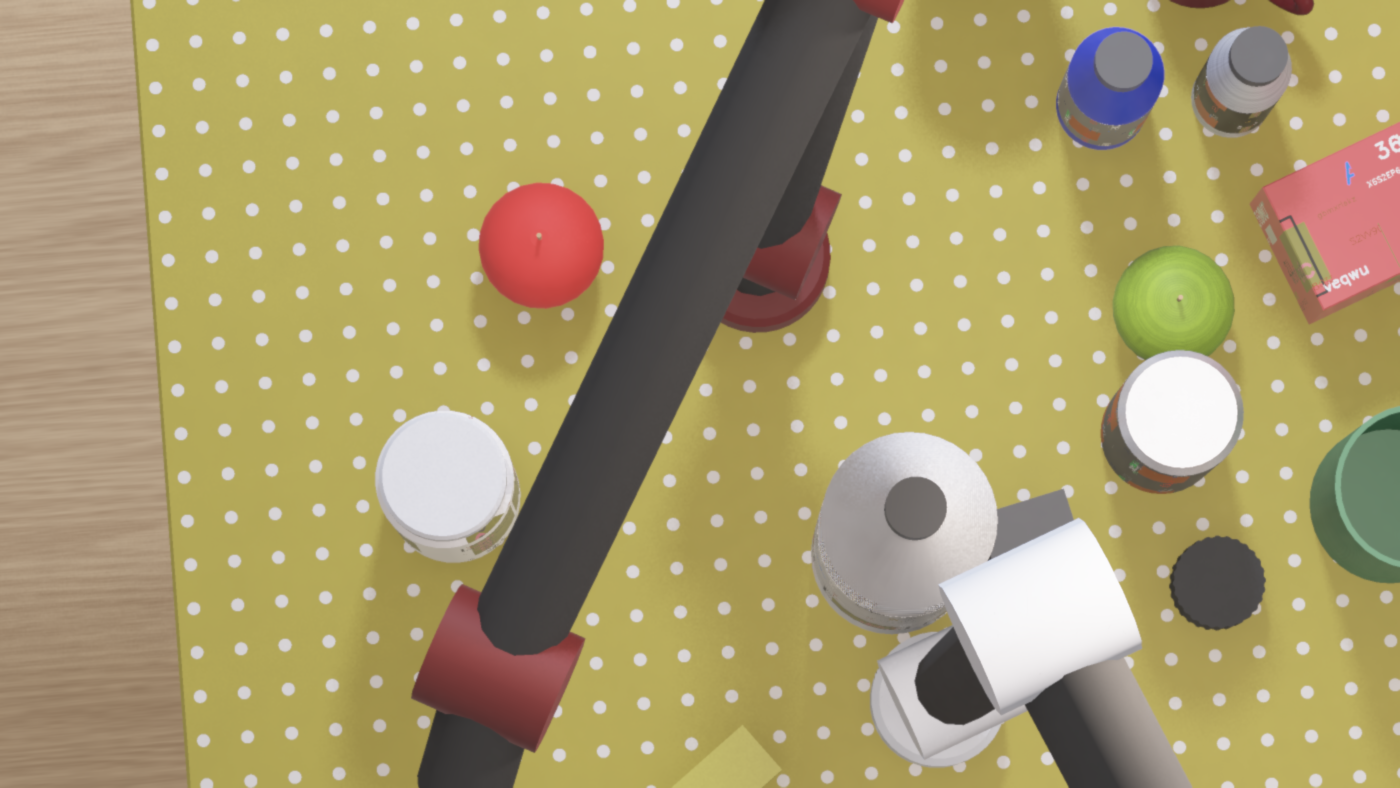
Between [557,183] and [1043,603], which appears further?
[557,183]

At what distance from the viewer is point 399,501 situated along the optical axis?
2600 mm

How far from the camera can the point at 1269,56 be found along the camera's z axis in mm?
2617

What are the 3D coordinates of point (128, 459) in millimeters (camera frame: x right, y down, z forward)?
(-385, 44, 3372)

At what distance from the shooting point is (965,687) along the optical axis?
2175 millimetres

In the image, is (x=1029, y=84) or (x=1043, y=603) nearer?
(x=1043, y=603)

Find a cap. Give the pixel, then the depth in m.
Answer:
(1217,583), 2.704 m

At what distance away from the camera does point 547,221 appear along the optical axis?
8.815 ft

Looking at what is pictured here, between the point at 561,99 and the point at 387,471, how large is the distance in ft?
0.883

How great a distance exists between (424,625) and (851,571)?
0.330m

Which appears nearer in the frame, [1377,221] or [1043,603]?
[1043,603]

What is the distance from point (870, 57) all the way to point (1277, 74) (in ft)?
0.831

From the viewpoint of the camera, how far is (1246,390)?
274.0 cm

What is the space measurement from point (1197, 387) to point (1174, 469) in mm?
45

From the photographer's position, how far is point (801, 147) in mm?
2296

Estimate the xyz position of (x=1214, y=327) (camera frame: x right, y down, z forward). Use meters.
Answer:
(0.277, -0.036, 2.691)

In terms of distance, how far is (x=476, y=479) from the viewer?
260.1 cm

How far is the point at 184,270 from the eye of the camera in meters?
2.746
